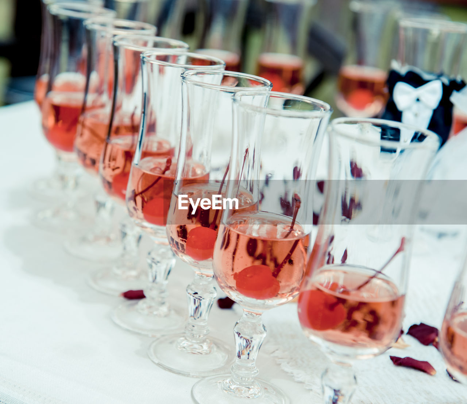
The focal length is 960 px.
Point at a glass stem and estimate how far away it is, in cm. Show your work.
Position in the image: (246, 356)
Endpoints: (242, 397), (251, 313)
Size in pixels = √((251 - 242)² + (397 - 313)²) = 84 px
True size ≈ 5.1 cm
Depth = focal length × true size / size in pixels = 960 × 5.1 / 84 = 58.3 cm
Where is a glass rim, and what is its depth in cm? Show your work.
Position in the image: (383, 142)
Endpoints: (328, 125), (440, 141)
Size in pixels = √((440 - 328)² + (141 - 125)²) = 113 px
True size ≈ 6.0 cm
Depth = focal length × true size / size in pixels = 960 × 6.0 / 113 = 51.0 cm
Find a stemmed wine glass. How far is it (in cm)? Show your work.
Position in the image: (263, 227)
Endpoints: (236, 402), (287, 94)
Size in pixels = √((287 - 236)² + (402 - 94)²) = 312 px
True size ≈ 18.0 cm
Depth = focal length × true size / size in pixels = 960 × 18.0 / 312 = 55.4 cm
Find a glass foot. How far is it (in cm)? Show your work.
Position in the image: (235, 392)
Endpoints: (191, 389), (288, 397)
Size in pixels = √((288 - 191)² + (397 - 389)²) = 97 px
True size ≈ 5.8 cm
Depth = focal length × true size / size in pixels = 960 × 5.8 / 97 = 57.4 cm
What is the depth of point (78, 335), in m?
0.612
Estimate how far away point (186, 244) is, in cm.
58.6
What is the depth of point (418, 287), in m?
0.724
